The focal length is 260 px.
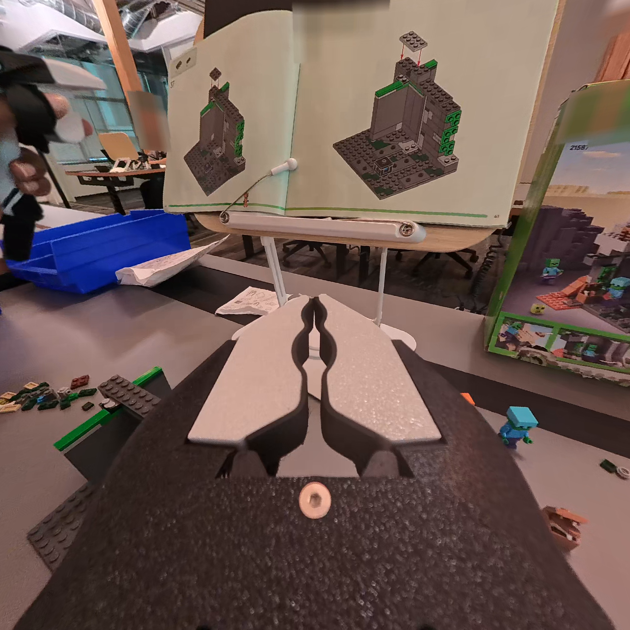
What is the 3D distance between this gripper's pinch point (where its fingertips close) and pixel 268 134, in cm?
20.6

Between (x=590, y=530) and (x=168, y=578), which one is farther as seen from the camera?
(x=590, y=530)

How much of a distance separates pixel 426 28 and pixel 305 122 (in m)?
0.12

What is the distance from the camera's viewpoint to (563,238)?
25.9 centimetres

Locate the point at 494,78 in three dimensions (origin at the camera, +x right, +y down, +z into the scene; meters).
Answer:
(0.135, -0.178, 0.199)

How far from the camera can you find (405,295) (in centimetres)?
186.1

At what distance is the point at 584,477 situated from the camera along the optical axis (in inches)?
8.40

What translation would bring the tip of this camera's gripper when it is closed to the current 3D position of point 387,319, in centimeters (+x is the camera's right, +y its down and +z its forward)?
(11.3, 1.6, 26.9)

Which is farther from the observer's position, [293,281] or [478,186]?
[293,281]

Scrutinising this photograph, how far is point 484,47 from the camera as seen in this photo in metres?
0.20

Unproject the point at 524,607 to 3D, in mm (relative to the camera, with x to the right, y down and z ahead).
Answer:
(30, 42, 38)

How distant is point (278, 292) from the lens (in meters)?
0.38

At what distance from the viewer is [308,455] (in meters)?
0.24

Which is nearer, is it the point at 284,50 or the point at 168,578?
the point at 168,578

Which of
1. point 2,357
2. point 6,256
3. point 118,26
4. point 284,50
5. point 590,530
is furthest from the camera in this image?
point 118,26

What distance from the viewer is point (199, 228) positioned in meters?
3.83

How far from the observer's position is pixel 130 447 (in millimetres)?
62

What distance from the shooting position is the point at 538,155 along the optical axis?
2.10 meters

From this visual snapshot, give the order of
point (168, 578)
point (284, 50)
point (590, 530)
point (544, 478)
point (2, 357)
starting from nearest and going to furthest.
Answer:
1. point (168, 578)
2. point (590, 530)
3. point (544, 478)
4. point (284, 50)
5. point (2, 357)

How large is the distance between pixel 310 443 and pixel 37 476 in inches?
9.47

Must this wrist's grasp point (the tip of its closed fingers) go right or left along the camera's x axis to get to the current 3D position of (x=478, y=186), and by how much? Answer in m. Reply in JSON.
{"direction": "right", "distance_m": 0.128}

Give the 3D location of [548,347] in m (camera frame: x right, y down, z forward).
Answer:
(0.268, 0.038, 0.303)

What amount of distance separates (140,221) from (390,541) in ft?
2.23

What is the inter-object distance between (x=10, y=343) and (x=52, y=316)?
74 mm

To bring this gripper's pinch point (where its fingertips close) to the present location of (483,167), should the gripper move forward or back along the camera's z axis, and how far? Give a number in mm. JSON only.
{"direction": "forward", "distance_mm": 62}

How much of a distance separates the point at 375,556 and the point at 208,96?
38.7 cm

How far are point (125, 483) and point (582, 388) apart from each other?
0.41 m
